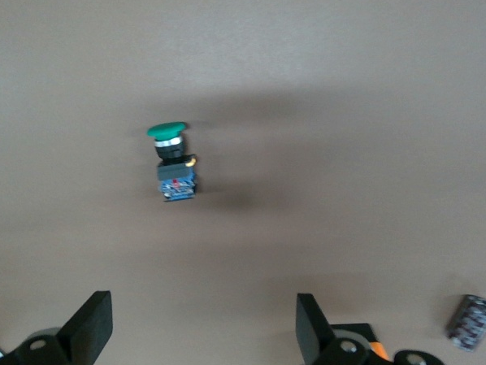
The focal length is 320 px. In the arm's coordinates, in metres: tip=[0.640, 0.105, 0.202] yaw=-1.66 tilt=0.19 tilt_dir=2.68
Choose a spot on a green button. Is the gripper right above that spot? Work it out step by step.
Green button: at (173, 160)
Going straight down, the gripper lands at: (228, 188)
Error right in the picture ≈ -0.055 m
Error up in the picture ≈ 0.037 m
Picture right, in the arm's axes = (cos(yaw), sin(yaw)) = (cos(-1.66), sin(-1.66)) = (-0.089, -0.996)
Picture up, in the arm's axes = (-sin(yaw), cos(yaw)) = (0.996, -0.089)
Move = error right × picture right + error up × picture up = -0.055 × (-0.089, -0.996) + 0.037 × (0.996, -0.089) = (0.042, 0.051) m
Target = tip + move = (0.640, 0.105) + (0.042, 0.051) = (0.682, 0.156) m
Length of the move = √(0.042² + 0.051²) = 0.066 m
Lined up (within 0.02 m)? 0.066 ≥ 0.02, so no
